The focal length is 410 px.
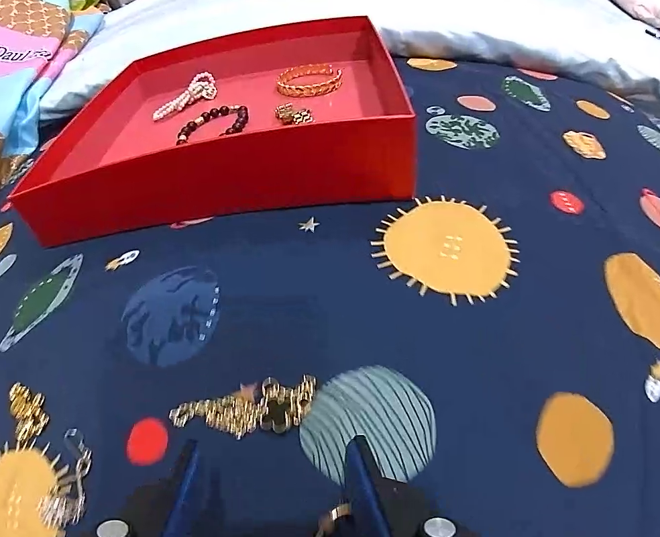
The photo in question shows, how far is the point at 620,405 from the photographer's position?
0.13 metres

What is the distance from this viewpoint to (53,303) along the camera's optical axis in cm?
20.0

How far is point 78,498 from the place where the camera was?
125 millimetres

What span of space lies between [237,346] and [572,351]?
142 mm

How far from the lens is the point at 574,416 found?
131 millimetres

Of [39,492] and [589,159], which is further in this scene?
[589,159]

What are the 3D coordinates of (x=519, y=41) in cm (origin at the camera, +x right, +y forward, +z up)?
(19.5, 34.6, 23.8)

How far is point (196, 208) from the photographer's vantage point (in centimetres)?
22.0

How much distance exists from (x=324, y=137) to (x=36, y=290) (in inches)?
7.54

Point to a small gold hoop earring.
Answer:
[337,531]

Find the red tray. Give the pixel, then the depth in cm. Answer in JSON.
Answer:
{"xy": [221, 180], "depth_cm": 20.6}

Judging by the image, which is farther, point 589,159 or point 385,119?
point 589,159

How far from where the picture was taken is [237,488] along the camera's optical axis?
0.418ft

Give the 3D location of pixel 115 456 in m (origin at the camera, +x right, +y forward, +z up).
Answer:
(-0.086, 0.137, -0.073)

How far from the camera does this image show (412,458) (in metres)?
0.13

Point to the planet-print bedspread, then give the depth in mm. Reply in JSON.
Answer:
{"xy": [508, 326], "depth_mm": 161}

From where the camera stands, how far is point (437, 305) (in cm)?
17.1

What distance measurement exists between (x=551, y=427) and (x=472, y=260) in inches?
3.30

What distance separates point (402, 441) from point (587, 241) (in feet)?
0.48

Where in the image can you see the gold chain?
(242, 411)

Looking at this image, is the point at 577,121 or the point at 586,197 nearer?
the point at 586,197
